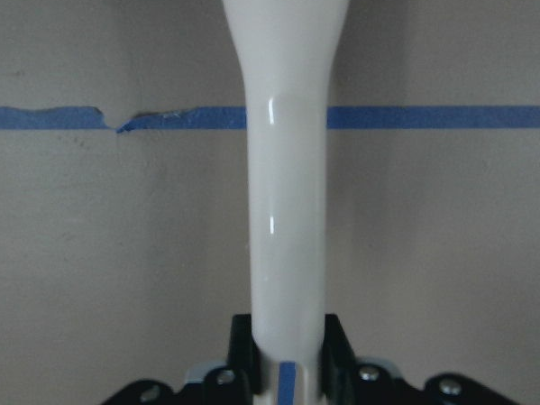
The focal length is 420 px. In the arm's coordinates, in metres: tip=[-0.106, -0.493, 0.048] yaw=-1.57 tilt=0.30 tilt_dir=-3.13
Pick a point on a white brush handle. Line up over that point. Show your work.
White brush handle: at (286, 16)
Spot straight below the gripper: (276, 263)
Error right in the picture: about 0.000 m
Error up in the picture: about 0.115 m
Picture right, in the arm's axes = (cos(yaw), sin(yaw)) = (cos(-1.57), sin(-1.57)) = (0.001, -1.000)
Picture up, in the arm's axes = (-sin(yaw), cos(yaw)) = (1.000, 0.001)
Move = error right * picture right + error up * picture up = 0.000 * (0.001, -1.000) + 0.115 * (1.000, 0.001) = (0.115, 0.000) m
New position = tip + move = (-0.106, -0.493) + (0.115, 0.000) = (0.009, -0.493) m
Distance to move = sqrt(0.115^2 + 0.000^2) = 0.115 m
Lined up already (within 0.02 m)? 0.115 >= 0.02, so no
